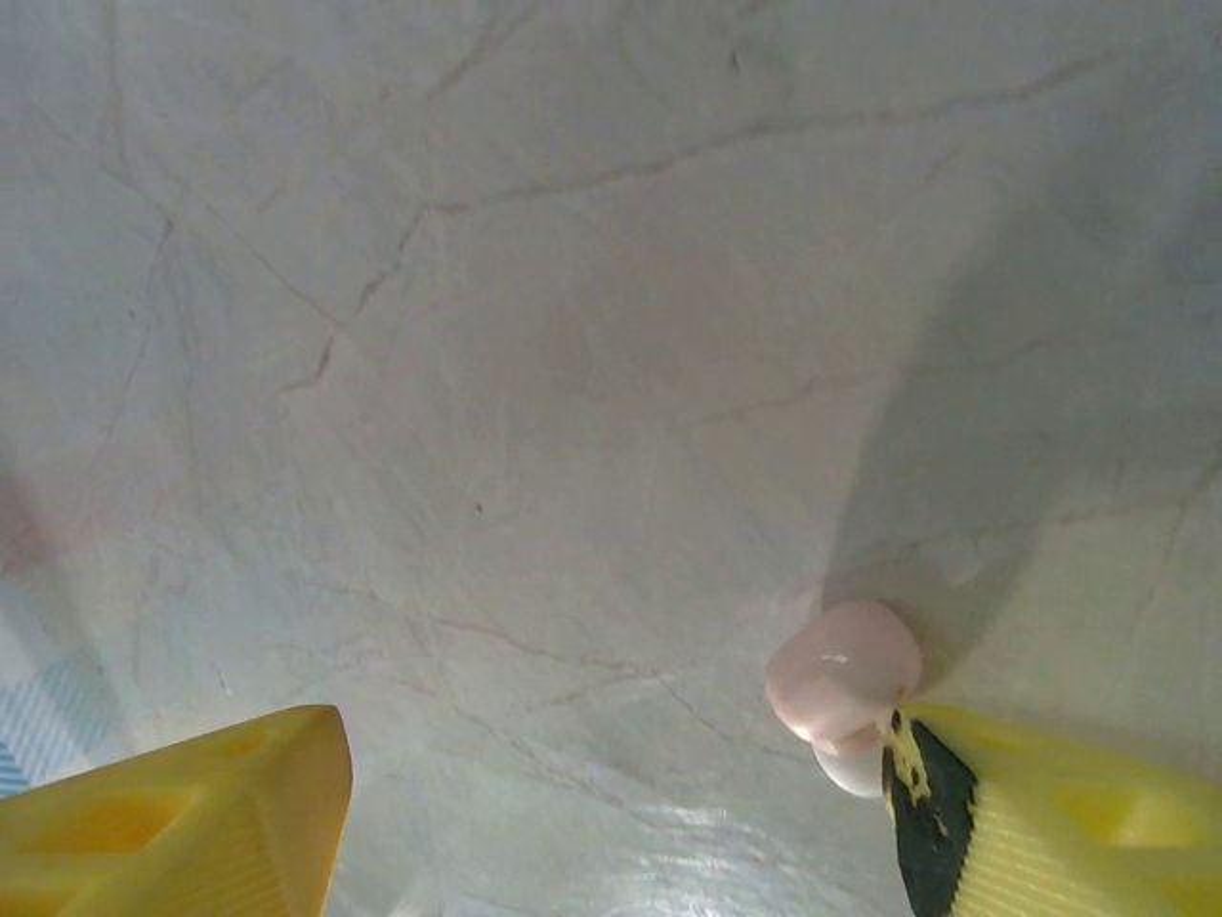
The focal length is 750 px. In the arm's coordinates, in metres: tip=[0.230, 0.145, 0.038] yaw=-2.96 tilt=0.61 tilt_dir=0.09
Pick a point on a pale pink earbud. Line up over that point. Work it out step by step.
Pale pink earbud: pixel (842, 669)
Where the gripper would land: (724, 624)
Gap right in the image: about 0.019 m
Gap up in the image: about 0.003 m
Image right, in the arm's axes = (cos(yaw), sin(yaw)) = (cos(-2.96), sin(-2.96)) = (-0.984, -0.181)
Image up, in the arm's axes = (-sin(yaw), cos(yaw)) = (0.181, -0.984)
Move = gap right * image right + gap up * image up = 0.019 * (-0.984, -0.181) + 0.003 * (0.181, -0.984) = (-0.018, -0.006) m
Goal = tip + move = (0.230, 0.145) + (-0.018, -0.006) = (0.212, 0.139) m
Distance to move = sqrt((-0.018)^2 + (-0.006)^2) = 0.019 m
Lined up before the move (within 0.02 m)? 0.019 < 0.02, so yes
